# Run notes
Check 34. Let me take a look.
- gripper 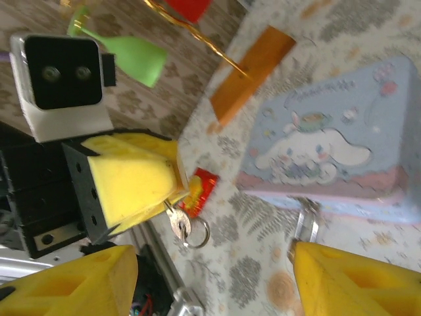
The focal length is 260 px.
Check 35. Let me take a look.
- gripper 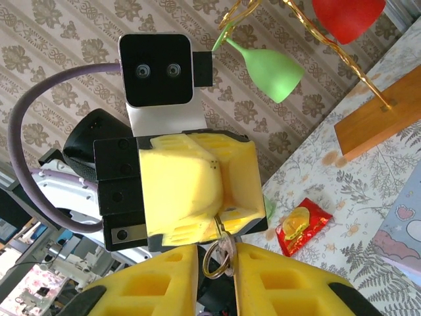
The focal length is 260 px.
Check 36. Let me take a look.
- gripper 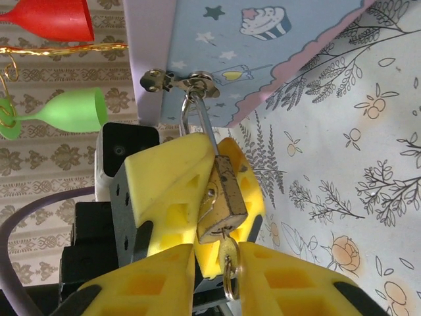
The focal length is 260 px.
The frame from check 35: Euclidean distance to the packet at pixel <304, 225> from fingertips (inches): 15.5
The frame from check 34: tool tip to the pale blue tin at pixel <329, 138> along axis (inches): 5.9
